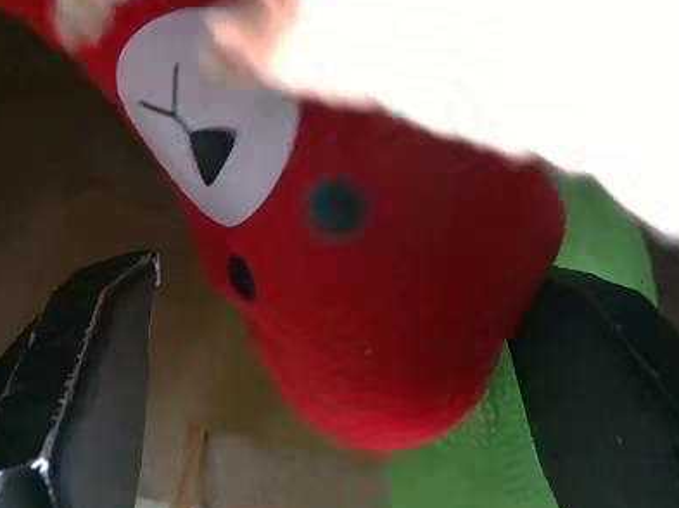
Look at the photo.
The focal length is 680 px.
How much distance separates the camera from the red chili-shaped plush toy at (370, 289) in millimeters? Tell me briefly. Somewhere near 83 mm.
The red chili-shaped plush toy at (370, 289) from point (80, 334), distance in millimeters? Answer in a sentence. My estimate is 34 mm.
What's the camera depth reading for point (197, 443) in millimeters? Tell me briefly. About 132 mm from the camera.
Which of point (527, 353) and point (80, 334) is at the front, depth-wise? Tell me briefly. Point (80, 334), by the look of it.
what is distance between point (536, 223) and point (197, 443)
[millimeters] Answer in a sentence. I get 81 mm.
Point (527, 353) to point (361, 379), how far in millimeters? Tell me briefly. Best guess: 24 mm.
